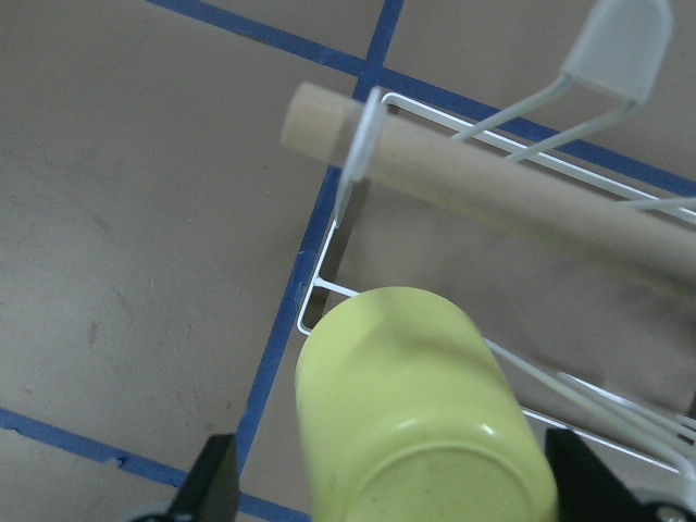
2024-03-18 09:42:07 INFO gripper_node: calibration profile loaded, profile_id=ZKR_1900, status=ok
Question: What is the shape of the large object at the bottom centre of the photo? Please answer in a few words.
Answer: A rounded, tapering cylinder

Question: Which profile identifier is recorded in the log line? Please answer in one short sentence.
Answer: The recorded profile identifier is ZKR_1900.

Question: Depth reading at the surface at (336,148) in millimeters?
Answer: Its depth is about 97 mm.

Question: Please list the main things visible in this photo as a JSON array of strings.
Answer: ["cup", "wire rack", "wooden rod", "strips of tape", "gripper fingers"]

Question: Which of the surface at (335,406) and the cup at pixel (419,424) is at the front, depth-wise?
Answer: That's the cup at pixel (419,424).

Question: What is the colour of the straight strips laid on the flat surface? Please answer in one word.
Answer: Blue

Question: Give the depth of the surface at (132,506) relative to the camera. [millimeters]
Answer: Somewhere near 266 mm.

